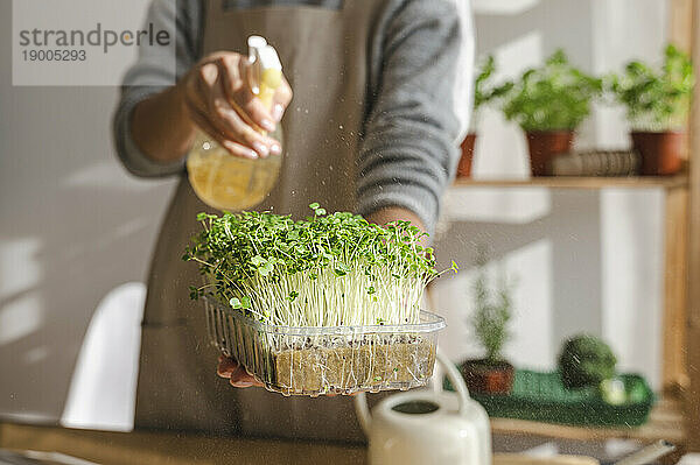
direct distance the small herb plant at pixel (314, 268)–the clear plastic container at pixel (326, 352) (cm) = 6.5
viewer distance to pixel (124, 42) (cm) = 100.2
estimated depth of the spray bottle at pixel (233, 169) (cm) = 97.9
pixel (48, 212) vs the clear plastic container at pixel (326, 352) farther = pixel (48, 212)
